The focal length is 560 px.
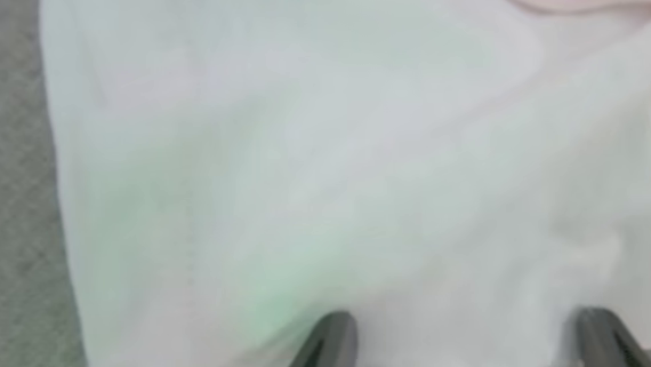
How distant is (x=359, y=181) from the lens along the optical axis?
10.5 centimetres

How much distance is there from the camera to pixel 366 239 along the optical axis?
103 millimetres

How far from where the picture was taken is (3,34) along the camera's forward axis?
135 mm

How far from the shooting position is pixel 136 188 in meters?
0.115

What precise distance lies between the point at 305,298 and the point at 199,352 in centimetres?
2.1

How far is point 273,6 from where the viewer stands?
11.5 centimetres

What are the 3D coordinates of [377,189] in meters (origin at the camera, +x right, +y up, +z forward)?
(0.009, -0.001, 0.104)

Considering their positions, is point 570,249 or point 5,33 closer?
point 570,249

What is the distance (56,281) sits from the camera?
0.119 metres

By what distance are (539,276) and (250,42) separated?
0.069 m

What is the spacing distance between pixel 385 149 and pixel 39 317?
0.071 metres

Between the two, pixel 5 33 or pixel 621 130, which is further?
pixel 5 33

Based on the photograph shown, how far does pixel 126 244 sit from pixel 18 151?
3.1cm

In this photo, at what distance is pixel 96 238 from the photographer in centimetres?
11.5

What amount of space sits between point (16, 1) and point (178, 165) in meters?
0.054

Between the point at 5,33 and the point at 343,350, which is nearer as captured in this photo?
the point at 343,350

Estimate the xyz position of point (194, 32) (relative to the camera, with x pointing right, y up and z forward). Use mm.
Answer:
(-23, 28, 118)

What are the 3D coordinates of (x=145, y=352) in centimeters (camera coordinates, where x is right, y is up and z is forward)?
(-3.1, -3.0, 10.8)

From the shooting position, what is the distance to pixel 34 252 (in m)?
0.121

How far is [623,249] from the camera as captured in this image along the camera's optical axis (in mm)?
96

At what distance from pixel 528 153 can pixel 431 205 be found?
0.020m
